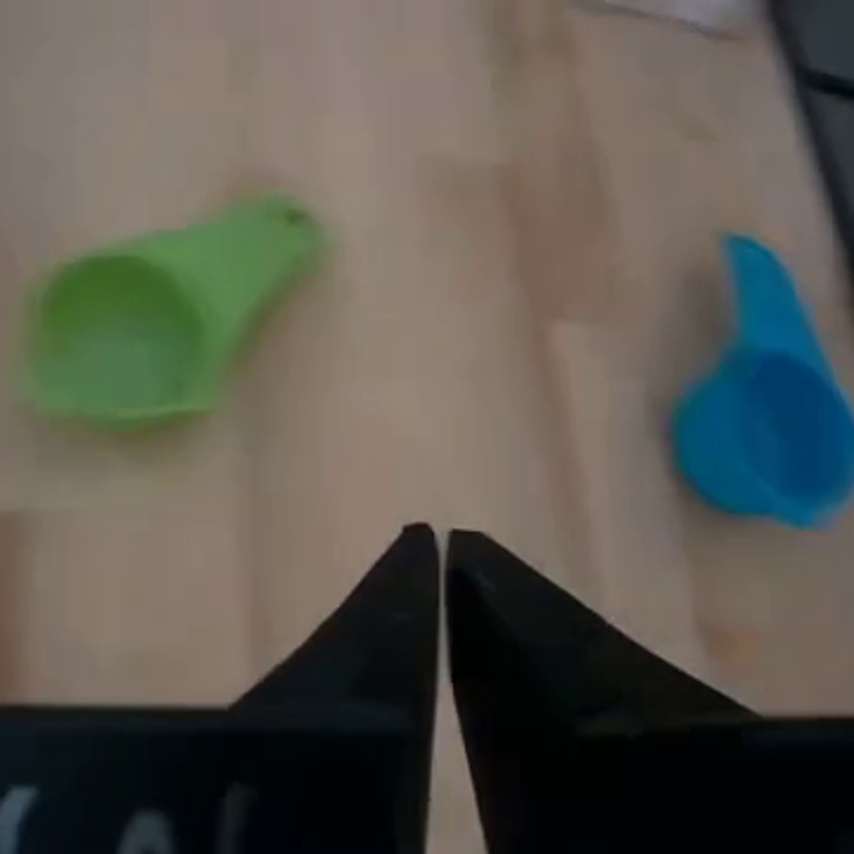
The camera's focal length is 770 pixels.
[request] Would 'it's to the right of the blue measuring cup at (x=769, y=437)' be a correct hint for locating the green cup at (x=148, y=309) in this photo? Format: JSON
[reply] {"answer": "no"}
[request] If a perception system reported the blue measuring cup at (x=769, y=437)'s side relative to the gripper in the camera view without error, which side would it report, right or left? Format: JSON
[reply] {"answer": "right"}
